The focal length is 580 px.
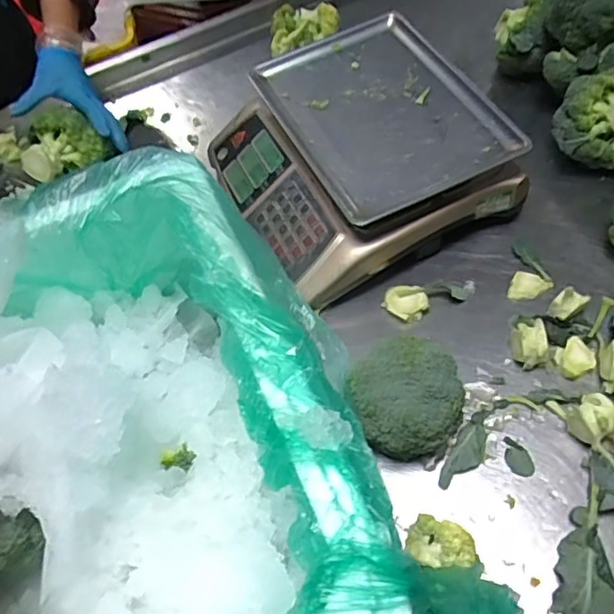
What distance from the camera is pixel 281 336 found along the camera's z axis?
1.313ft

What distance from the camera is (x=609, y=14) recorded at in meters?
0.77

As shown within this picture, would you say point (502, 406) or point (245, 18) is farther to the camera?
point (245, 18)

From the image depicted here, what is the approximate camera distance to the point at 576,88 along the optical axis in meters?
0.77

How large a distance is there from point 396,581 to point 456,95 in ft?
2.08

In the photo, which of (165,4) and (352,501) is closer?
(352,501)

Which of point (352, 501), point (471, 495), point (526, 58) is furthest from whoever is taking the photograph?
point (526, 58)

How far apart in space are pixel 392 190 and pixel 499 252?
179 mm

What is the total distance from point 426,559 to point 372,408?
14.5cm

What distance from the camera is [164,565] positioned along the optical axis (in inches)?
15.40

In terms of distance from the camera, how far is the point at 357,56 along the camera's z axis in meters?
0.81

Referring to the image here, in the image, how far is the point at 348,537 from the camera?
0.32 meters

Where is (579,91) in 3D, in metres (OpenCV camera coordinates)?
(0.366, -0.289, 0.765)

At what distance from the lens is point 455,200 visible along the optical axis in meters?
0.71

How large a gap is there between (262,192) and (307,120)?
0.11 m

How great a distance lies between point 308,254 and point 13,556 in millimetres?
435

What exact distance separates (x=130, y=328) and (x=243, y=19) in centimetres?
71.5

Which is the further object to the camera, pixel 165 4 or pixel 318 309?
pixel 165 4

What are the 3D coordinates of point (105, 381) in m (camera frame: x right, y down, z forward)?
(-0.121, 0.045, 0.358)

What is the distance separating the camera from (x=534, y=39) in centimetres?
87.0

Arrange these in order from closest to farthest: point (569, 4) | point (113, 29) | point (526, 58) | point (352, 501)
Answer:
1. point (352, 501)
2. point (569, 4)
3. point (526, 58)
4. point (113, 29)

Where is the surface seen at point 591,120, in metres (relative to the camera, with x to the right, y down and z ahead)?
(0.379, -0.249, 0.758)

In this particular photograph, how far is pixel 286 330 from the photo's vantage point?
402 millimetres
